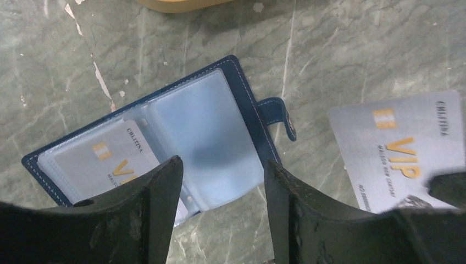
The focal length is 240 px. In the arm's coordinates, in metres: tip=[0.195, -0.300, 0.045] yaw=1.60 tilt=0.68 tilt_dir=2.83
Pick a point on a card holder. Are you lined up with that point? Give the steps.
Card holder: at (201, 121)
Where the gripper would land if lowered vertically: (215, 149)
Offset right in the image ≈ -0.009 m
Offset up in the image ≈ 0.021 m
Image right, in the arm's axes = (cos(yaw), sin(yaw)) = (cos(1.60), sin(1.60)) = (-0.029, 1.000)
Image up, in the arm's axes = (-sin(yaw), cos(yaw)) = (-1.000, -0.029)
Move = offset right × image right + offset up × image up = -0.009 × (-0.029, 1.000) + 0.021 × (-1.000, -0.029) = (-0.021, -0.010) m
Target = tip + move = (0.195, -0.300) + (-0.021, -0.010) = (0.174, -0.310) m
Distance to move = √((-0.021)² + (-0.010)²) = 0.023 m
Lined up (within 0.02 m)? 0.023 ≥ 0.02, so no
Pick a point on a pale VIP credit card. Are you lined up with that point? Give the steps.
Pale VIP credit card: at (398, 135)
Where the gripper would land if lowered vertically: (215, 149)
Offset right in the image ≈ 0.079 m
Offset up in the image ≈ 0.025 m
Image right, in the arm's axes = (cos(yaw), sin(yaw)) = (cos(1.60), sin(1.60)) = (-0.029, 1.000)
Image up, in the arm's axes = (-sin(yaw), cos(yaw)) = (-1.000, -0.029)
Move = offset right × image right + offset up × image up = 0.079 × (-0.029, 1.000) + 0.025 × (-1.000, -0.029) = (-0.027, 0.078) m
Target = tip + move = (0.195, -0.300) + (-0.027, 0.078) = (0.168, -0.222) m
Distance to move = √((-0.027)² + 0.078²) = 0.083 m
Lined up (within 0.02 m)? 0.083 ≥ 0.02, so no
